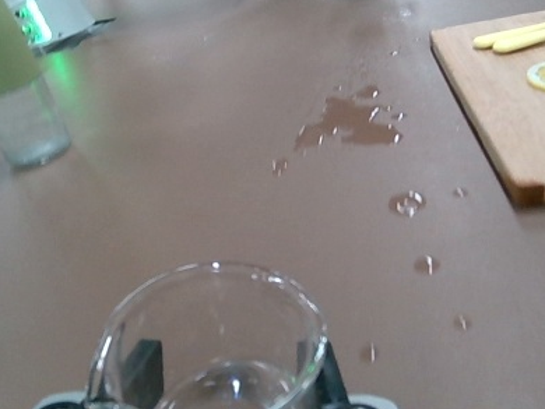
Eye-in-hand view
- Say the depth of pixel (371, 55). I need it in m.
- 0.626 meters from the camera.
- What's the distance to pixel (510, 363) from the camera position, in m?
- Somewhere near 0.255 meters.
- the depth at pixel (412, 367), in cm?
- Maybe 26.5 centimeters.
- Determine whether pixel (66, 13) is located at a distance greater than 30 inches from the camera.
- yes
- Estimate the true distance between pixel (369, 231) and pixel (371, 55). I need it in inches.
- It comes to 13.1 inches.
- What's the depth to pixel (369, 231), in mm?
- Maybe 359 millimeters.
